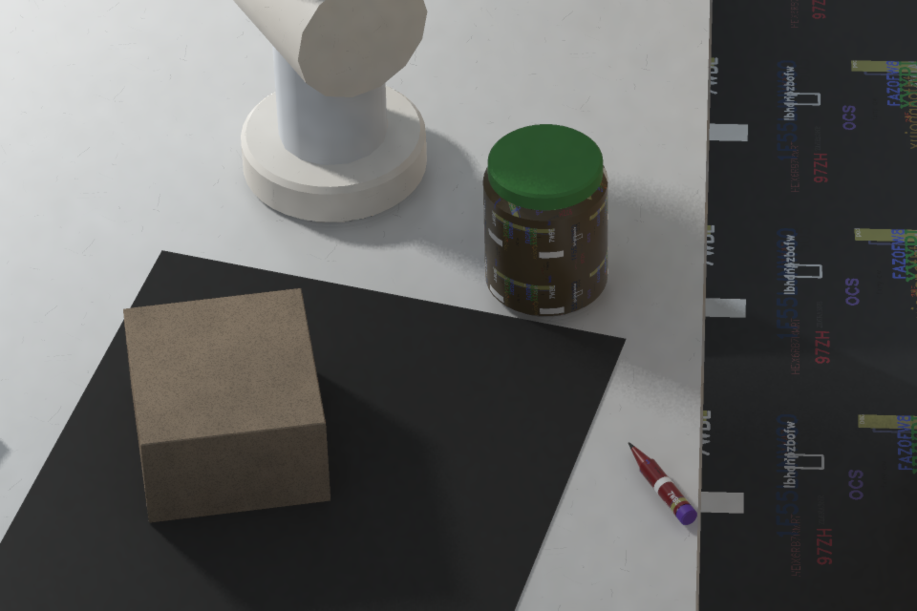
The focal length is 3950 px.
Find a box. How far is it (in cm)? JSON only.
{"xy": [226, 405], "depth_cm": 270.4}
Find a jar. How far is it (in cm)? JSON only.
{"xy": [545, 221], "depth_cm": 280.8}
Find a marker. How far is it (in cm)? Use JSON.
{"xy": [664, 487], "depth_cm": 272.6}
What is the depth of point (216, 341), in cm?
275.2
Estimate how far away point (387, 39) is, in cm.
287.8
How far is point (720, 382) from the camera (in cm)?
386.6
